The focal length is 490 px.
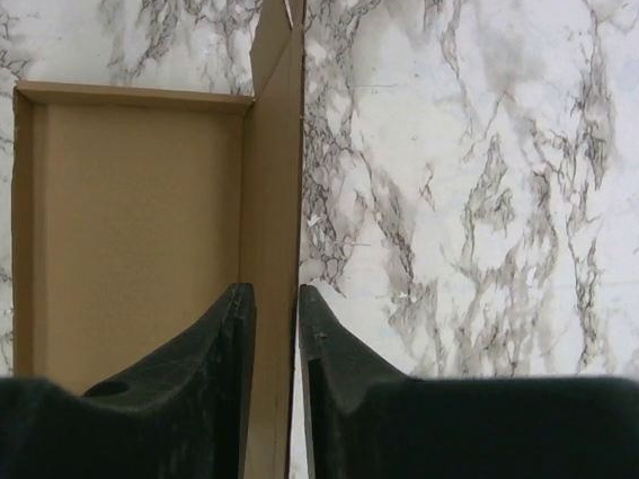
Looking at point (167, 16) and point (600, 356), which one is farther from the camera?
point (600, 356)

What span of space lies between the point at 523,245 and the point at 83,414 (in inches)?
15.20

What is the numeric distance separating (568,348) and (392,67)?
0.262 metres

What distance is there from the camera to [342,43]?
1.076 feet

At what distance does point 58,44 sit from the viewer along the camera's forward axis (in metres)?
0.280

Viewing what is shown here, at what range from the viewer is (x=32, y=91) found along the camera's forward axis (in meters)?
0.270

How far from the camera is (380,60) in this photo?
336mm

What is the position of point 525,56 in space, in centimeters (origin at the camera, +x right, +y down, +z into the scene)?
(15.2, -13.6, 36.8)

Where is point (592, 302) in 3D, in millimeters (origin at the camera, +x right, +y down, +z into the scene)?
(218, 51, 404)

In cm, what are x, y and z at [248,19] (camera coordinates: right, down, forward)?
(-4.6, -14.1, 30.8)

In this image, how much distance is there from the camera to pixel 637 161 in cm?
40.4

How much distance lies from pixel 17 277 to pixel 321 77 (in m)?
0.227

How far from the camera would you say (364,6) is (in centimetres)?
33.0

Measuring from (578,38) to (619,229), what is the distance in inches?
6.04

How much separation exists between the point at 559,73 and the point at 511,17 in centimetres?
5.8

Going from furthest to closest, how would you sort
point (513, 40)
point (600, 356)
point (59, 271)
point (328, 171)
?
1. point (600, 356)
2. point (513, 40)
3. point (328, 171)
4. point (59, 271)

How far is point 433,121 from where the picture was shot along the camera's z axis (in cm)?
35.2

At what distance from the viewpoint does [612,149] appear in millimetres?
396

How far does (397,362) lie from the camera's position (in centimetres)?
36.1

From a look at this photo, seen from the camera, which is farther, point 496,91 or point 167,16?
point 496,91

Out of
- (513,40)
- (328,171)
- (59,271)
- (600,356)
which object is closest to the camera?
(59,271)

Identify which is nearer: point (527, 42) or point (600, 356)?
point (527, 42)
